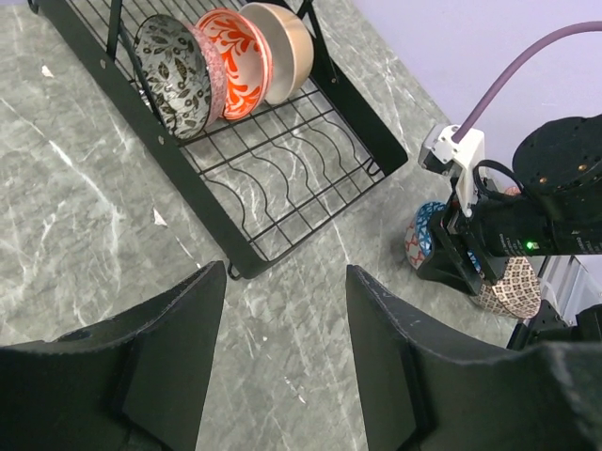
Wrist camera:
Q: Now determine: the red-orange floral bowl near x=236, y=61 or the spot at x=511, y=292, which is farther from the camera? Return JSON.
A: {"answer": "spot at x=511, y=292"}
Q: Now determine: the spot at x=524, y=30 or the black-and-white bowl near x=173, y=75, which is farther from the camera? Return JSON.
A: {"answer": "spot at x=524, y=30"}
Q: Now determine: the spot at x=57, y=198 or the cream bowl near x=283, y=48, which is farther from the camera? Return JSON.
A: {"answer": "cream bowl near x=283, y=48"}
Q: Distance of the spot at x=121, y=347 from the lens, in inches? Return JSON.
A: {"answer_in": 2.6}
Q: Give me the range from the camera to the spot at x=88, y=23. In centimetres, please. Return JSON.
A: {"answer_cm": 41.8}
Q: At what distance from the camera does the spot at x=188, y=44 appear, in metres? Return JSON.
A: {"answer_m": 0.384}
